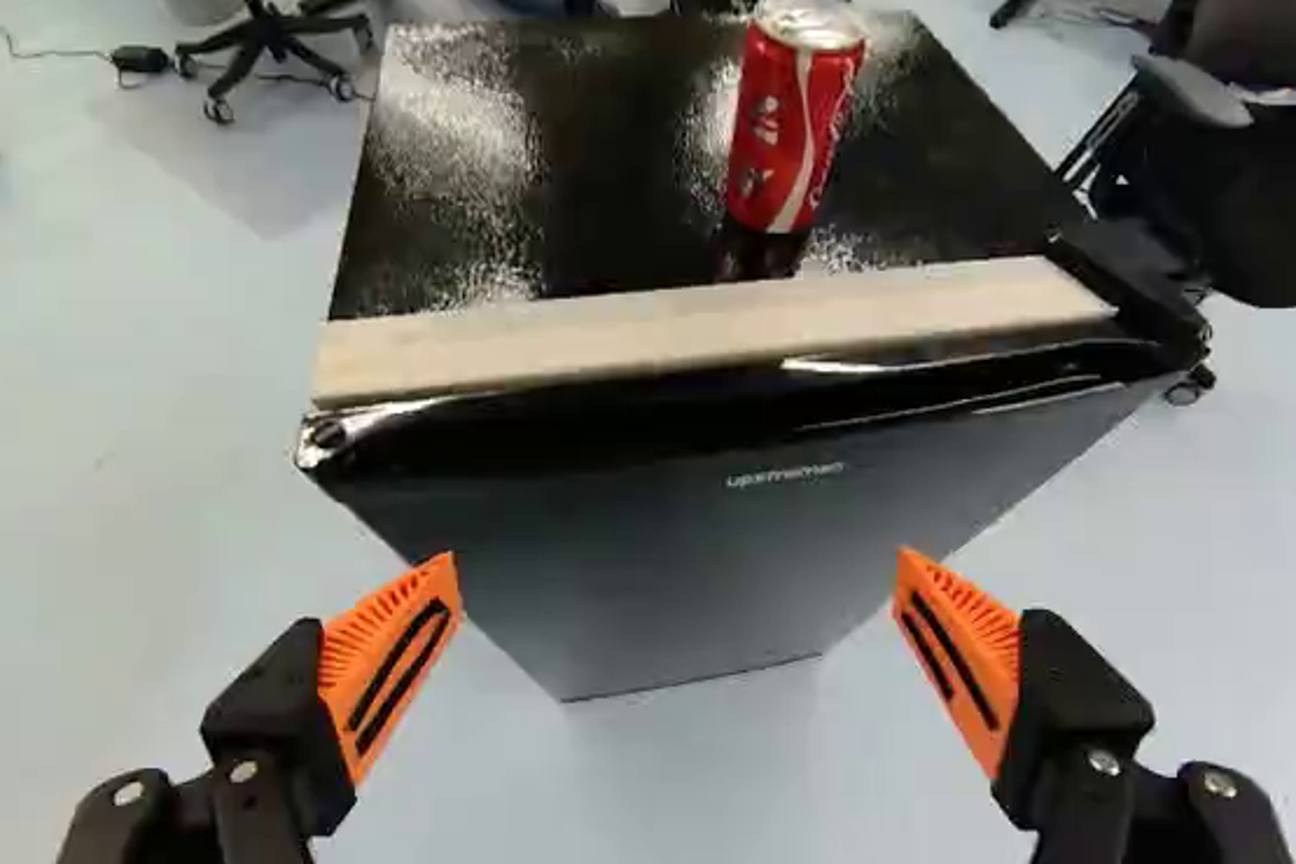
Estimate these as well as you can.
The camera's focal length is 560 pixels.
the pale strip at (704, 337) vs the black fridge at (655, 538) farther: the black fridge
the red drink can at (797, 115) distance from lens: 0.272 metres
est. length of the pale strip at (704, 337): 0.418 metres
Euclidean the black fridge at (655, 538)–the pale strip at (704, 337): 0.145 metres
